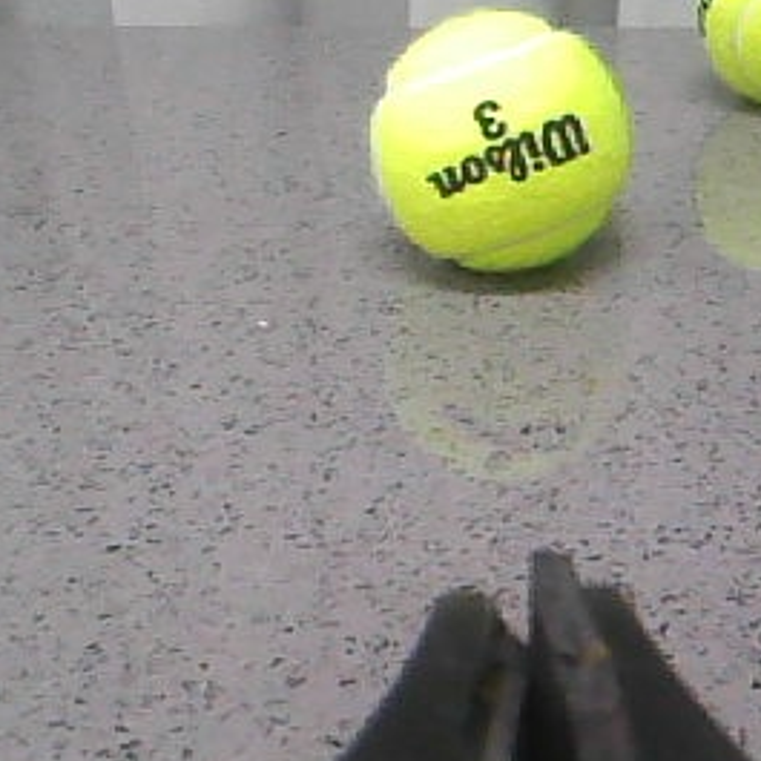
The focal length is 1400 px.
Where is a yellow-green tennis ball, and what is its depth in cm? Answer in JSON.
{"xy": [503, 139], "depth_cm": 36.3}
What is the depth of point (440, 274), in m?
0.400
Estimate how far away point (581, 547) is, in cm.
27.4
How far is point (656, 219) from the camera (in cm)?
43.8
